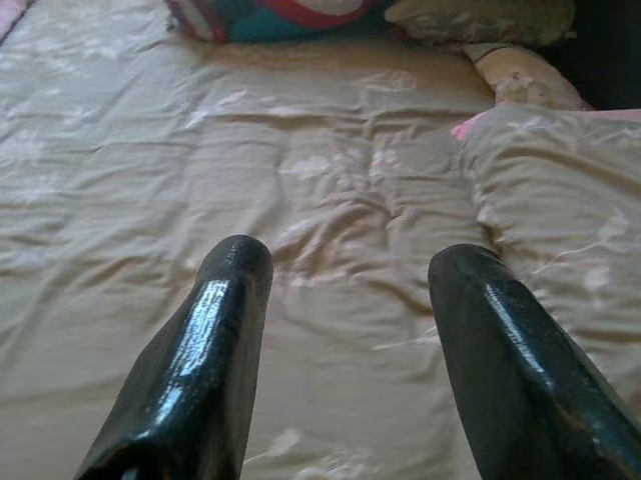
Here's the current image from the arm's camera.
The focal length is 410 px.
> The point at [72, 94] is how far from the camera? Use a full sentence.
The point at [72, 94] sits 26.6 inches from the camera.
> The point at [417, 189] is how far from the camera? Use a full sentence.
The point at [417, 189] sits 23.3 inches from the camera.
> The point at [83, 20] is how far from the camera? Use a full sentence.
The point at [83, 20] sits 33.8 inches from the camera.
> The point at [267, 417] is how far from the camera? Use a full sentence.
The point at [267, 417] sits 14.0 inches from the camera.
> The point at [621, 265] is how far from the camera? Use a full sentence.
The point at [621, 265] sits 14.5 inches from the camera.
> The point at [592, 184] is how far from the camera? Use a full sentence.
The point at [592, 184] sits 17.8 inches from the camera.
